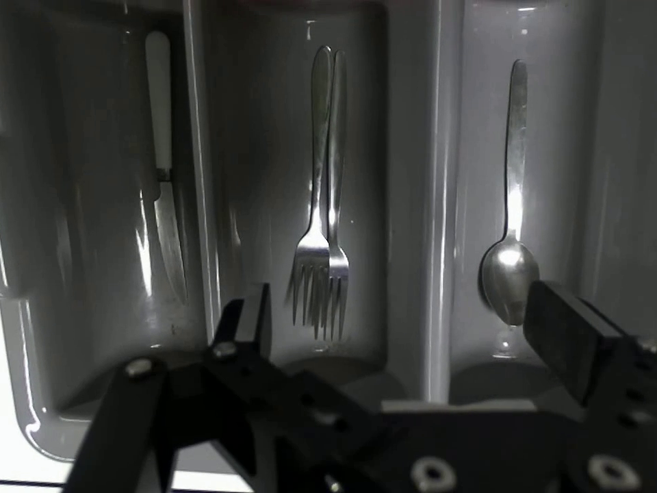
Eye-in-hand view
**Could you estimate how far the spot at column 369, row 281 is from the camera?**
35.0 centimeters.

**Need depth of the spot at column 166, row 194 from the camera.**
34.9 centimeters.

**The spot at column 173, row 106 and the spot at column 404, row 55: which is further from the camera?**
The spot at column 173, row 106.

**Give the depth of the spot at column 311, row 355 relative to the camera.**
36.4 centimeters.

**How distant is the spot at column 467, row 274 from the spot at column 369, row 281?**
7.0 centimeters.

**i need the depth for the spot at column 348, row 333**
35.9 centimeters.

